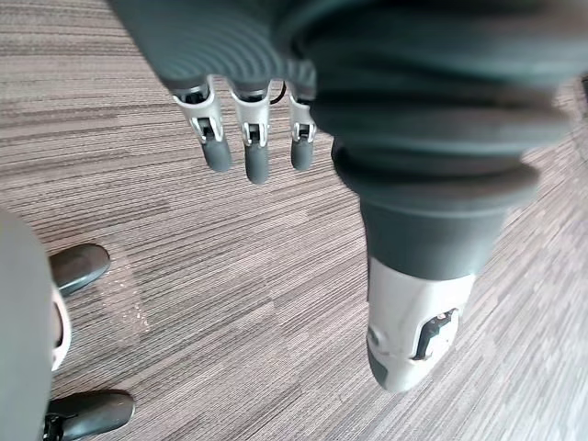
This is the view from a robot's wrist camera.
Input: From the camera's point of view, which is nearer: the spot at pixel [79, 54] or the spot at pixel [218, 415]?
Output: The spot at pixel [79, 54]
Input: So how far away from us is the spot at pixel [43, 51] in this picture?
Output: 0.486 m
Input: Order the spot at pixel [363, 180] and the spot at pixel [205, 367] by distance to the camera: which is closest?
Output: The spot at pixel [363, 180]
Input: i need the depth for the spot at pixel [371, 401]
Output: 0.833 m
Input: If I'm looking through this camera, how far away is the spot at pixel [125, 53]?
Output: 0.557 m
